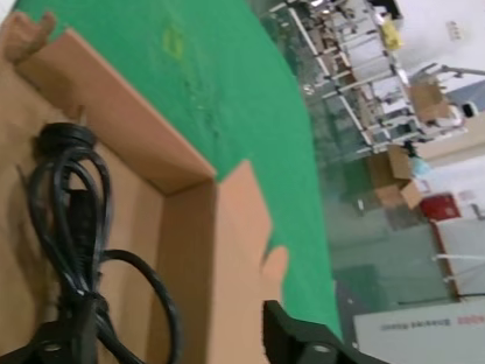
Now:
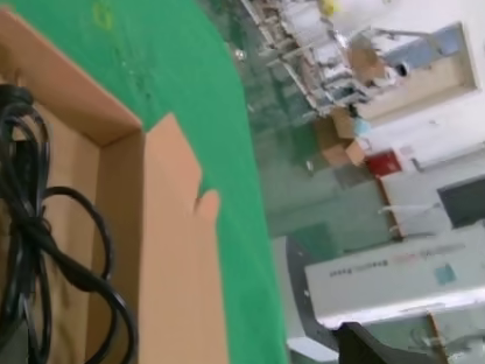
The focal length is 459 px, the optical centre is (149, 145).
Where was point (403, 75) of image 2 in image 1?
[470, 116]
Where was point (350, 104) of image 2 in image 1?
[408, 143]
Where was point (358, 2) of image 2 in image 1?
[423, 37]
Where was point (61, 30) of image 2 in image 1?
[128, 58]
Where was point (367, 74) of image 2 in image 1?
[430, 112]
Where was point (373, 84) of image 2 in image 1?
[435, 124]
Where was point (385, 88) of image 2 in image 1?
[448, 128]
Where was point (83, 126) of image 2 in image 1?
[147, 171]
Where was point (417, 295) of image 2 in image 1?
[484, 363]
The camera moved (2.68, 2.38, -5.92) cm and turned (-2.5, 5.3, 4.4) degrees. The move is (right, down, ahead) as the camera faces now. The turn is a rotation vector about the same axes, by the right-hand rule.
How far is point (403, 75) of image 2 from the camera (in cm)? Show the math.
In image 1: (470, 116)
Lens distortion: too large to triangulate
Depth ≈ 548.8 cm
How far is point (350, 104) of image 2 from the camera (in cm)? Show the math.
In image 1: (408, 143)
Lens distortion: small
Without the rotation = (408, 143) rotated by (2.5, -5.3, -4.4) degrees = (354, 106)
Parallax in x = 354 − 350 = 4 px, too small to triangulate
Depth ≈ 533.4 cm
